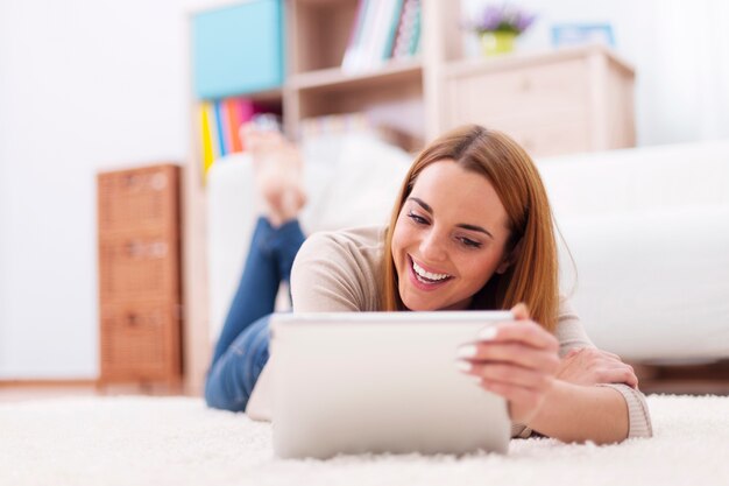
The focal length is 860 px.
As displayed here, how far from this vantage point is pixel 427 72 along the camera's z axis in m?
2.92

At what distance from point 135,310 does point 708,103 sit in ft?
7.19

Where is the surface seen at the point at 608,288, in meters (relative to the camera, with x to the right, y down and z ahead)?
(0.47, 0.09, 1.66)

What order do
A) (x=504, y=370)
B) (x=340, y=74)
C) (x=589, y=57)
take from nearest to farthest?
(x=504, y=370)
(x=589, y=57)
(x=340, y=74)

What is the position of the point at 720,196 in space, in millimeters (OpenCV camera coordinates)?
(817, -107, 1979)

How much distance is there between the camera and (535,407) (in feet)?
2.58

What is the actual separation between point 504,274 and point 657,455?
362 mm

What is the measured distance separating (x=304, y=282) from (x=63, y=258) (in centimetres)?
322

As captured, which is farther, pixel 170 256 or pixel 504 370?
pixel 170 256

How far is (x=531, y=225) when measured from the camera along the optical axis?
3.67ft

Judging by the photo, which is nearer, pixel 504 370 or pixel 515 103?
pixel 504 370

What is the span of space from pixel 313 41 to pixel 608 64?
1206 mm

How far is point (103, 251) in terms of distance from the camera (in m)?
3.43

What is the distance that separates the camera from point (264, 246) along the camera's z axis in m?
1.79

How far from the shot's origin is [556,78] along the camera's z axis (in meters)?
2.67

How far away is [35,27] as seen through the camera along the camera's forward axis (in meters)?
4.20

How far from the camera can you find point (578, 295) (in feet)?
5.50

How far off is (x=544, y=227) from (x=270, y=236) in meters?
0.78

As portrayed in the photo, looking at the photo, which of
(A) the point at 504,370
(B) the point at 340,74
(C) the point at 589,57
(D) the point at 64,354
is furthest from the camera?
(D) the point at 64,354

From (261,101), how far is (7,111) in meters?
1.58

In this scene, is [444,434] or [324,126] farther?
[324,126]

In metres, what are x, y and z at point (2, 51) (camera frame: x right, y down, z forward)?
(-1.79, -0.94, 4.25)

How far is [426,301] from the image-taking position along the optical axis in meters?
1.12
